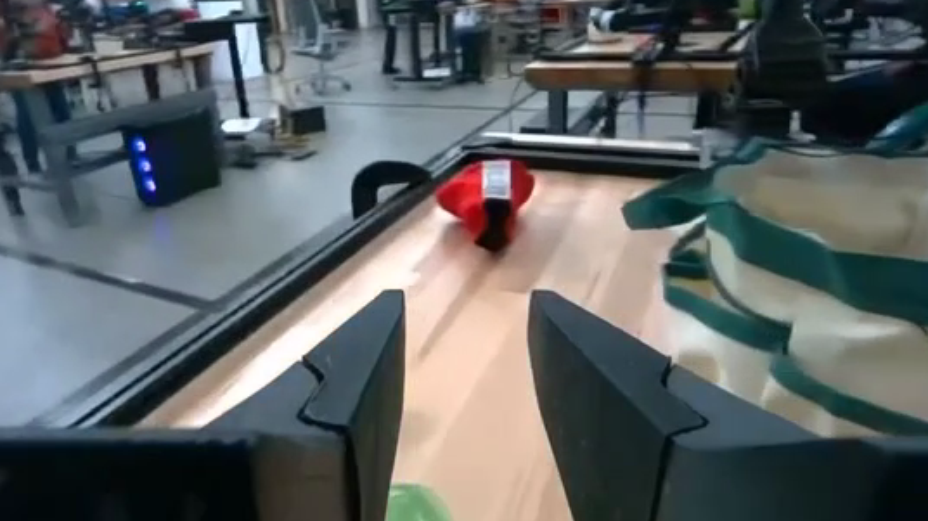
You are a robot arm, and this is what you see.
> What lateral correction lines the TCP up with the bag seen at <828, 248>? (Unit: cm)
13.5 to the right
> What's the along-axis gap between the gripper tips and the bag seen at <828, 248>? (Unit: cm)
8.7
